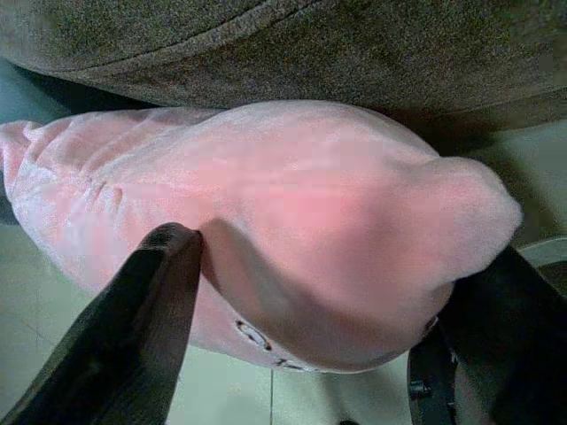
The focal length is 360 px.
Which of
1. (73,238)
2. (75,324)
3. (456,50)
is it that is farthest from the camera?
(73,238)

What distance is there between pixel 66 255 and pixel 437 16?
0.20 meters

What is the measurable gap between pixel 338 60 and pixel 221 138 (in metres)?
0.05

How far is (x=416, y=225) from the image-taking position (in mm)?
65

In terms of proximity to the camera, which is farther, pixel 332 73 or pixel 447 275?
pixel 332 73

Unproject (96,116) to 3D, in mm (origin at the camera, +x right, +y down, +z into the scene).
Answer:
(-114, -57, 213)

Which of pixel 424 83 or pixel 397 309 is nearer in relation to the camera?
pixel 397 309

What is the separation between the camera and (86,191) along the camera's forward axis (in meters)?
0.16

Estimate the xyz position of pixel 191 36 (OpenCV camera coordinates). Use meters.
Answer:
(-0.031, -0.058, 0.118)

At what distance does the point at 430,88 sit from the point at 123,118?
163mm

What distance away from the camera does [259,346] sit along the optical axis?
10.8 cm

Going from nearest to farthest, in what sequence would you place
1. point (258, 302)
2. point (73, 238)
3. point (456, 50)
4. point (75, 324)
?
point (75, 324)
point (258, 302)
point (456, 50)
point (73, 238)

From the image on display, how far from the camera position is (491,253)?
0.201 feet

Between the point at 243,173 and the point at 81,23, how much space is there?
9.4 centimetres

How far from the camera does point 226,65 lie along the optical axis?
0.428ft

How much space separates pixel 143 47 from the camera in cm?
12.9

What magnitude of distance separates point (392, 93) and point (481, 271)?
0.368ft

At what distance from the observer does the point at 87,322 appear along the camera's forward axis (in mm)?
63

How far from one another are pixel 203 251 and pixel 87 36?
0.329ft

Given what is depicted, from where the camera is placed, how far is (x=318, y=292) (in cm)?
7.8

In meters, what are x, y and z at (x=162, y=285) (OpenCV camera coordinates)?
(-0.025, 0.015, 0.072)

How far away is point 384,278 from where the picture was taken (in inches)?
2.73
